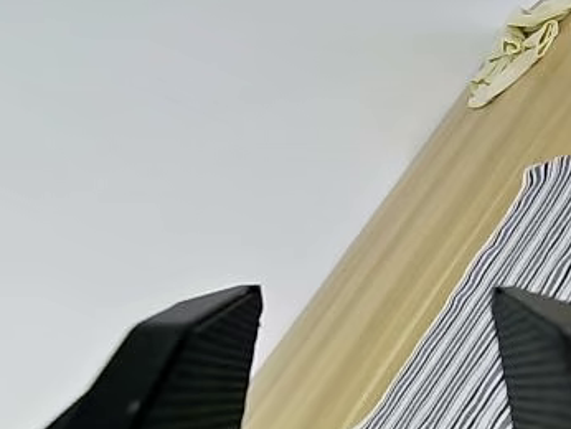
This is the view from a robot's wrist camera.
[INFO] the white wall near (80,9) vs the surface at (141,348) nearer: the surface at (141,348)
[INFO] the surface at (89,185) observed depth: 730 mm
[INFO] 3D distance between the white wall near (80,9) and the surface at (141,348): 789 mm
[INFO] the surface at (467,344) distance from viewpoint: 337 mm
[INFO] farther one between the surface at (509,240) and the surface at (418,43): the surface at (418,43)
